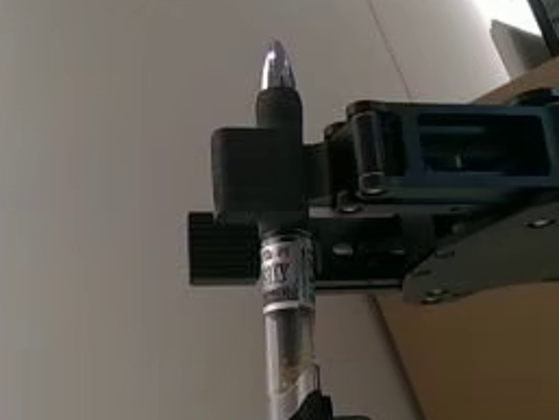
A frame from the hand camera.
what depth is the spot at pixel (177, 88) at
The camera is 90.6 cm from the spot at pixel (177, 88).
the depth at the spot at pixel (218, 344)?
The spot at pixel (218, 344) sits about 80.5 cm away.
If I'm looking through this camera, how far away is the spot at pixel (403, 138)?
Its depth is about 17.0 cm.
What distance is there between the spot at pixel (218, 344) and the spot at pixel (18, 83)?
Around 29.7 cm, point to point.
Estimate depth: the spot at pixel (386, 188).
16.8 cm or so.
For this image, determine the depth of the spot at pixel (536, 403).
95.2 cm.
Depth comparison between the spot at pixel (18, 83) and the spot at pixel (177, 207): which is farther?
That would be the spot at pixel (177, 207).
